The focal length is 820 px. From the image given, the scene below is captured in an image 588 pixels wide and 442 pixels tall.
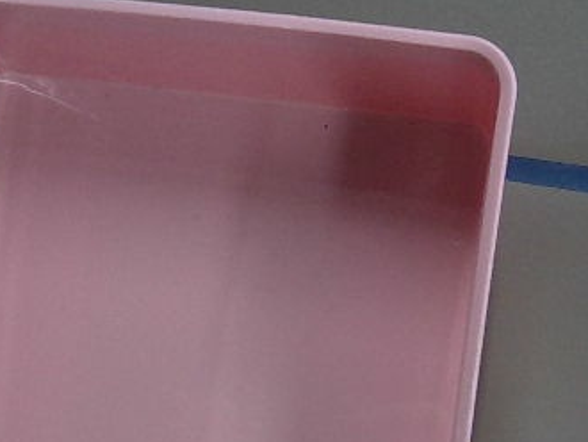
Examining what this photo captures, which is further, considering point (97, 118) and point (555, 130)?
point (97, 118)

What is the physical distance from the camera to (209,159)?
0.35 m

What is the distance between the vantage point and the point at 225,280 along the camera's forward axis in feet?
1.15

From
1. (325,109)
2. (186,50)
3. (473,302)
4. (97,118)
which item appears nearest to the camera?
(473,302)

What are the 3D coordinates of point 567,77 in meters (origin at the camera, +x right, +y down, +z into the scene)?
(0.108, -0.057, 0.317)

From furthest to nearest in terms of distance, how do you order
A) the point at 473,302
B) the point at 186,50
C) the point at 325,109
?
1. the point at 325,109
2. the point at 186,50
3. the point at 473,302

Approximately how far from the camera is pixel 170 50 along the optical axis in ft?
0.97

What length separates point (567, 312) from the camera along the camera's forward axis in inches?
12.41

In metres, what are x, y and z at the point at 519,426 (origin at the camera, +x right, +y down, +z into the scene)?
(0.089, 0.081, 0.319)

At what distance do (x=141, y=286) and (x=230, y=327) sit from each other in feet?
0.14

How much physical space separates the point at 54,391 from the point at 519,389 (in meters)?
0.20

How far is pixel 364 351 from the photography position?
33.4cm

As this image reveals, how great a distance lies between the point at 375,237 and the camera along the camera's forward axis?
1.096 ft

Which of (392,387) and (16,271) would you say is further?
(16,271)

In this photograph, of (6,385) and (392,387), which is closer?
(392,387)

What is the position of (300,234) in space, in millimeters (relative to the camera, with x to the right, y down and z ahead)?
(3, 6, 343)

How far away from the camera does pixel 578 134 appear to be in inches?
12.41

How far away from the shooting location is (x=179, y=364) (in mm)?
356

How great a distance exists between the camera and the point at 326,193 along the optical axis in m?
0.34

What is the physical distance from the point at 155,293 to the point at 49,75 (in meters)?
0.11

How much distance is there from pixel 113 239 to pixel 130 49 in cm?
9.5

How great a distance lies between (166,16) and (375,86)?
80 millimetres

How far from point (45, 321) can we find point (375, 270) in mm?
148
